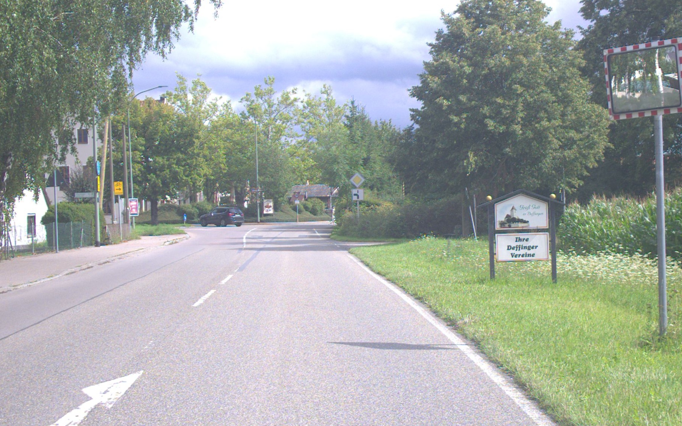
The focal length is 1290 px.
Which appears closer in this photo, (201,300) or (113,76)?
(201,300)

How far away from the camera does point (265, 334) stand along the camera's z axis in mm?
14497

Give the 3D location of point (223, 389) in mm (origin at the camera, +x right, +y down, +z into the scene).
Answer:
(-929, 1385, 10143)

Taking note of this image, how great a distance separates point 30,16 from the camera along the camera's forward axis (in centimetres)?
2118

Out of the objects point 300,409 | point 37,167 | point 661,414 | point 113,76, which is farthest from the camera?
point 37,167

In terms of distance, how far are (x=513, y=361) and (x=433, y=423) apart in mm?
2979

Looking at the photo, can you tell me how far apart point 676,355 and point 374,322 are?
443 centimetres

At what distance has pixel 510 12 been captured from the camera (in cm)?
5077

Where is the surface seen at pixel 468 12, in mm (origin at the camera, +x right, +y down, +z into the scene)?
(5026, -7853, 50812)

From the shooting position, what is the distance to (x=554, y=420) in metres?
8.74

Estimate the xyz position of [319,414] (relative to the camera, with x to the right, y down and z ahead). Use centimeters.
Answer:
(-15, 140, 898)

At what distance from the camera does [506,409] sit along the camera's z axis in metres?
9.26

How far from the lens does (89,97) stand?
2937cm

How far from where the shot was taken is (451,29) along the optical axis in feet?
166

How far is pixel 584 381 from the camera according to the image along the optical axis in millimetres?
10254

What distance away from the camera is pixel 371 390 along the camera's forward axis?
1008cm

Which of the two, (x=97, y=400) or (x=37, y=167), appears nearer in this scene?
(x=97, y=400)

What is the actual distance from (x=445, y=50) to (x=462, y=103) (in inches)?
175

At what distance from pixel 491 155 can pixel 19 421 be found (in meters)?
40.0

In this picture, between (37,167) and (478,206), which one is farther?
(478,206)

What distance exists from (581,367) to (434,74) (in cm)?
4116

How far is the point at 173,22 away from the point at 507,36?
625 inches

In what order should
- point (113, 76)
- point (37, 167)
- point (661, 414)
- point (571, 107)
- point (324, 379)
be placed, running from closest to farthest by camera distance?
point (661, 414) → point (324, 379) → point (113, 76) → point (37, 167) → point (571, 107)
